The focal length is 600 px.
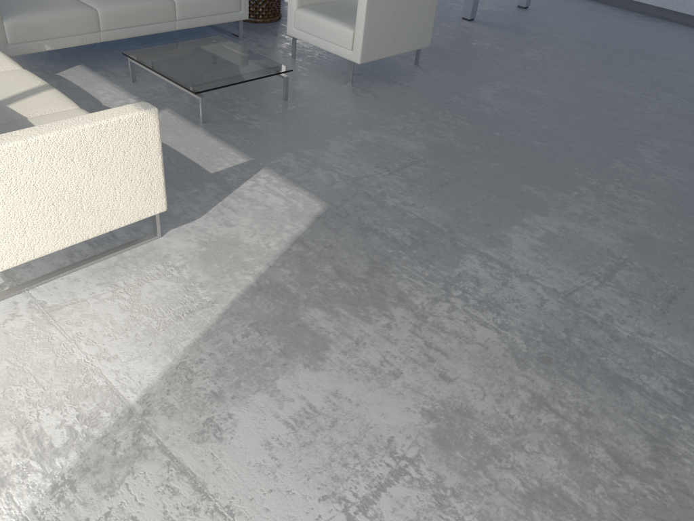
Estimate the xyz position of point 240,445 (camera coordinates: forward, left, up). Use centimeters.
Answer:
(175, 31, -54)

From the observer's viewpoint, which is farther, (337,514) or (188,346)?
(188,346)

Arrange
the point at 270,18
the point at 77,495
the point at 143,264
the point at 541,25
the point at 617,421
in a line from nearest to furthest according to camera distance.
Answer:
1. the point at 77,495
2. the point at 617,421
3. the point at 143,264
4. the point at 270,18
5. the point at 541,25

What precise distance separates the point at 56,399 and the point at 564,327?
5.90 feet

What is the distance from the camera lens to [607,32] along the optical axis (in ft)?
20.1

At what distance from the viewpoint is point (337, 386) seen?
77.5 inches

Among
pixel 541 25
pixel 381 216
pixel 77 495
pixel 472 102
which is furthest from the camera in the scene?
pixel 541 25

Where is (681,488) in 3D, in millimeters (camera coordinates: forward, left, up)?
(1784, -993, -675)

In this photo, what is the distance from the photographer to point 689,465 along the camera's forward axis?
73.0 inches

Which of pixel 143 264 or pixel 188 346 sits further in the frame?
pixel 143 264

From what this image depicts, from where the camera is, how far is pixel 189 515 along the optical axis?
1.57 meters

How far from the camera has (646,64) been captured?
533 cm

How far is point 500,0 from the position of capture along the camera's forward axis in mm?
6832

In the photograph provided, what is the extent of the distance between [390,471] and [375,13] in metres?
3.16

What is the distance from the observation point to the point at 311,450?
176 cm

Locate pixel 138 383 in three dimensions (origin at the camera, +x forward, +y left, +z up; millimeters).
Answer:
(1897, 658, -388)

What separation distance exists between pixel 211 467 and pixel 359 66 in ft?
11.6

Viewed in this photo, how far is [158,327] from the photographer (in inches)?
82.8

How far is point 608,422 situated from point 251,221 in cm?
164

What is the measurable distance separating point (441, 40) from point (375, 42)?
4.76 ft

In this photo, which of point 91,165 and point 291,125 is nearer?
point 91,165

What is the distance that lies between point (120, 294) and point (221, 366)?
1.75 ft

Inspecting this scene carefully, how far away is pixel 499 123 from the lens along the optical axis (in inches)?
154
